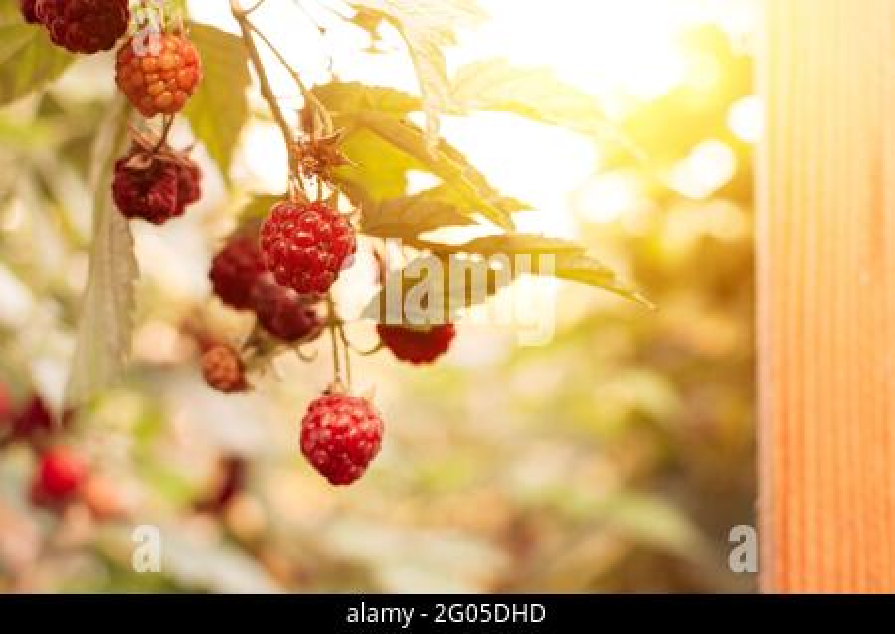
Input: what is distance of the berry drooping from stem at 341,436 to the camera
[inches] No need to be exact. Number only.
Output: 18
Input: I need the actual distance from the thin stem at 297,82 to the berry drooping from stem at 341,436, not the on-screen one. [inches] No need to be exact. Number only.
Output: 3
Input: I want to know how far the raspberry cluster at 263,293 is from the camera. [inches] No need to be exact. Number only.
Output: 20
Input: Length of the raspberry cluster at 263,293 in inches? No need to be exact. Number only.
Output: 1
